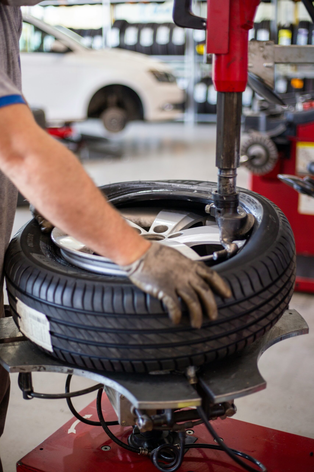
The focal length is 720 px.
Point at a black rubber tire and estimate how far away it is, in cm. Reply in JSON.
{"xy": [138, 315], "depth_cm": 138.1}
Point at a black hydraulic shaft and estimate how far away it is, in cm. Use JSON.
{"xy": [228, 174], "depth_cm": 163.3}
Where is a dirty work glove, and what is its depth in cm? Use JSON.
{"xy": [178, 282], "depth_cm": 134.9}
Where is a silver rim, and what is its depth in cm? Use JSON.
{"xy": [156, 232], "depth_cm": 185.9}
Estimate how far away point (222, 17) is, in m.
1.525
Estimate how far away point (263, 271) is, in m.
1.461
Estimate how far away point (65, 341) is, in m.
1.440
